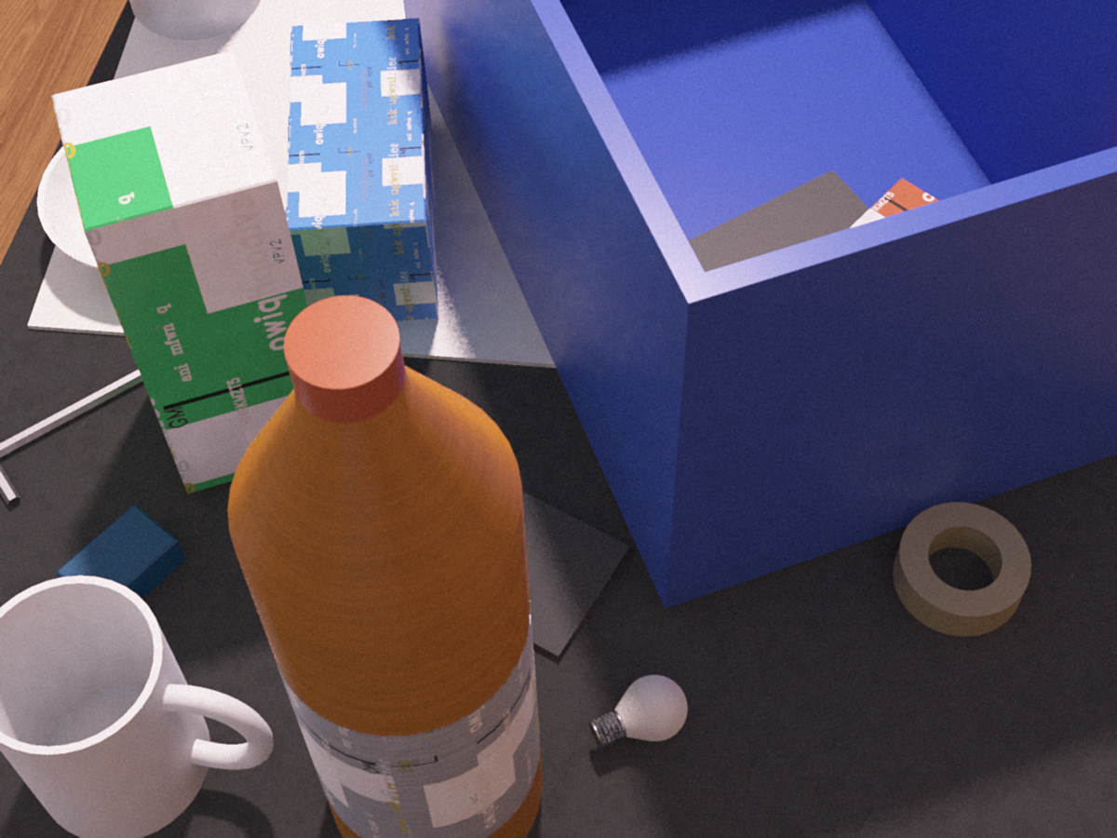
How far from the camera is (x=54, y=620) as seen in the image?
2.156ft

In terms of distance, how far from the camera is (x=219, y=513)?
30.09 inches

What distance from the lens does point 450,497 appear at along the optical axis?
18.31 inches

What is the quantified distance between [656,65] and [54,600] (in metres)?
0.45

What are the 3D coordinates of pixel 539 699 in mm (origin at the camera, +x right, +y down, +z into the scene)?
(-8, 120, 710)

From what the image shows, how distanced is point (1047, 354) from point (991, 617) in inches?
4.74

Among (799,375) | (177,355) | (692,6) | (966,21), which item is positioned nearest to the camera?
(799,375)

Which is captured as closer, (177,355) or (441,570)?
(441,570)

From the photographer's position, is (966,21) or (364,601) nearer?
(364,601)

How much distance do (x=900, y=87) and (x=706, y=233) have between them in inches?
5.91

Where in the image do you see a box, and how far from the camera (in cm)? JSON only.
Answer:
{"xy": [362, 165], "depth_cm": 77.7}

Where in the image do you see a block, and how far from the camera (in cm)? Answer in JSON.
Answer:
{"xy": [128, 554], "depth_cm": 73.1}

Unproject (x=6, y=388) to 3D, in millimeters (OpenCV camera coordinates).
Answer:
(-268, -15, 805)

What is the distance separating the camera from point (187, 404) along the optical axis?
713 millimetres

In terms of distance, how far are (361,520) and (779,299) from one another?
0.18 m

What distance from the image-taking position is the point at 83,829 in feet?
2.19

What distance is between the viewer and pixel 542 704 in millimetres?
709

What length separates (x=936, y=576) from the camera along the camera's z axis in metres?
0.72

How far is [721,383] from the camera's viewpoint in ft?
1.95
